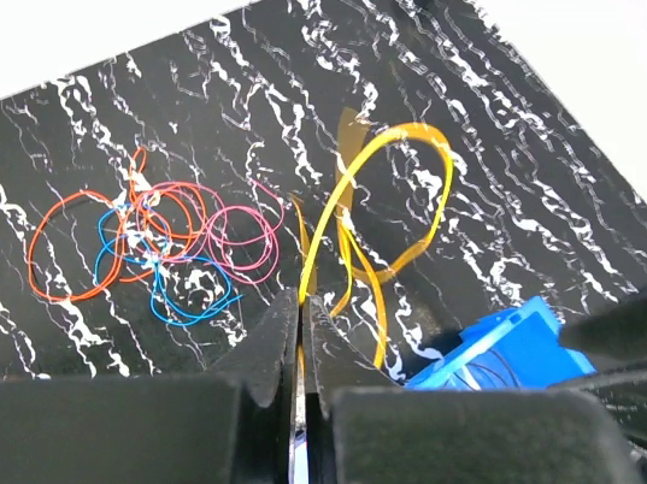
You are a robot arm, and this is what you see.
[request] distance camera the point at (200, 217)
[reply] 54.6 cm
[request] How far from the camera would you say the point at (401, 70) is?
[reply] 66.5 cm
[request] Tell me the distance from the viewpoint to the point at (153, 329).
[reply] 49.8 cm
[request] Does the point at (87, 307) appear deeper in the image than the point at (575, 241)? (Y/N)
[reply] N
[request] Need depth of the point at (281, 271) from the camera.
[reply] 54.3 cm
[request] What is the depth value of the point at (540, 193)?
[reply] 63.6 cm
